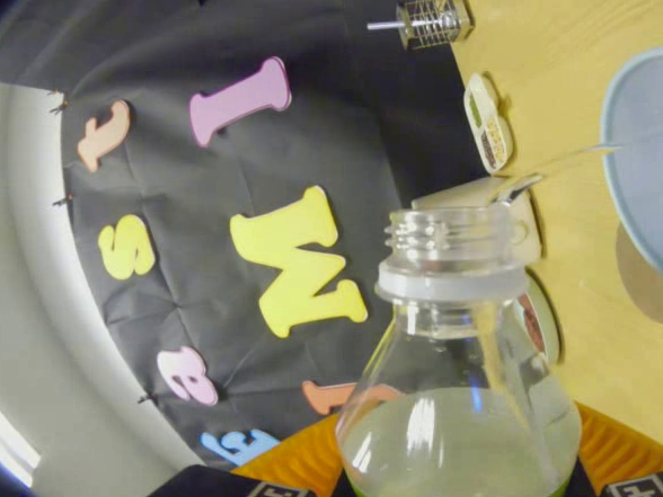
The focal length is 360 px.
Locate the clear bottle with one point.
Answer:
(458,434)

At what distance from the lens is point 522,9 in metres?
0.29

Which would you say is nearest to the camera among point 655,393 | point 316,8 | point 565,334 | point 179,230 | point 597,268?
point 655,393

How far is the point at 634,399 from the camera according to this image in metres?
0.28

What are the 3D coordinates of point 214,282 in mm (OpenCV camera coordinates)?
(-309, 95, 902)

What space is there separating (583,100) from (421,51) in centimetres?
52.4

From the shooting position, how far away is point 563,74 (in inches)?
10.40

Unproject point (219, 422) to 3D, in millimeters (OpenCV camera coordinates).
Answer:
(-433, 631, 1040)

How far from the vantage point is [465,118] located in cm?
66.0

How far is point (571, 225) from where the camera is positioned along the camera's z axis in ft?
1.17

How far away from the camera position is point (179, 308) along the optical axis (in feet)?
3.10

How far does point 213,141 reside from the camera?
849 mm

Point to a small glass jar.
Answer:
(432, 19)

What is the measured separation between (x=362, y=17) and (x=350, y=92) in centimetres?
22.6

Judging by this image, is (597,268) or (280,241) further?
(280,241)

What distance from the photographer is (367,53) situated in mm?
693

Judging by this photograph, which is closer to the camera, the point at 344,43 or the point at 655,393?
the point at 655,393

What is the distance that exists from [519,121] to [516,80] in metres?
0.07

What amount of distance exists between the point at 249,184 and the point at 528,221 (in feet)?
2.06
